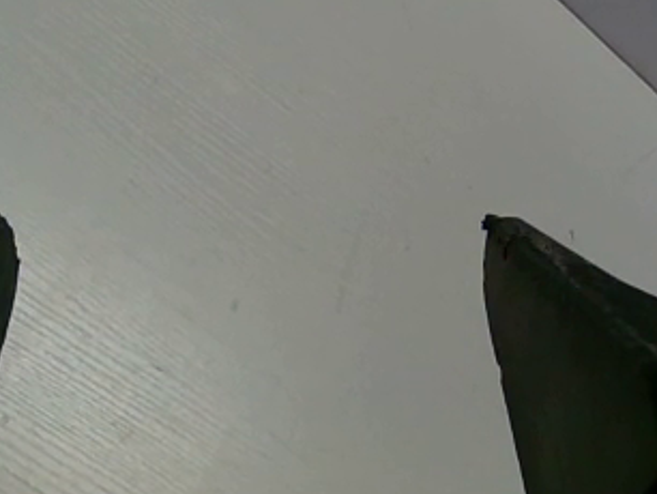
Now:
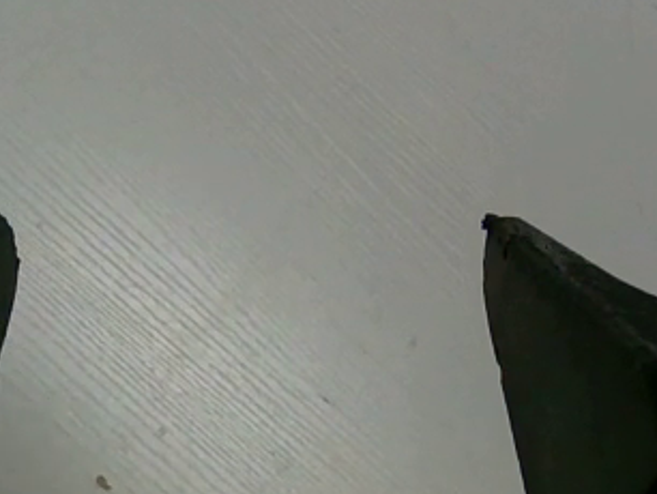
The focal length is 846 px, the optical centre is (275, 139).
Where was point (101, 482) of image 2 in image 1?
out of view
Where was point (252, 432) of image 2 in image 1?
[92, 408]
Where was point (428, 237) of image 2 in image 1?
[239, 209]
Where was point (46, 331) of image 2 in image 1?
out of view
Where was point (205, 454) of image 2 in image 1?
[49, 434]
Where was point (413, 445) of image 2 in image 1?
[243, 398]
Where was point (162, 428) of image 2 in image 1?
[4, 416]
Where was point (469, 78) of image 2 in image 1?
[264, 61]
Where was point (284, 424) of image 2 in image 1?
[122, 396]
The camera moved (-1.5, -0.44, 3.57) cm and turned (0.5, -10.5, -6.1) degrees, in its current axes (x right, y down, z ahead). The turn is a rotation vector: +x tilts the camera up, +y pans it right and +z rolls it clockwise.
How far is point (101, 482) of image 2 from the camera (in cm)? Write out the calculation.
Same point in image 1: out of view, so can't triangulate
Depth ≈ 33.4 cm
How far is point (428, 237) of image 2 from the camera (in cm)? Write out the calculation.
Same point in image 1: (239, 209)
Lens distortion: small
Corrected for the turn = (239, 209) rotated by (-0.5, 10.5, 6.1) degrees = (387, 221)
Shift in x = 387 - 428 = -41 px
Pixels from centre = 387 - 275 = 112 px
Depth = (focal length * move right - pixels from centre * move ahead) / shift = (846 * (-1.5) - 112 * 3.57) / (-41) = (-1269 - 399.84) / (-41) = -1668.84 / (-41) = 40.7 cm
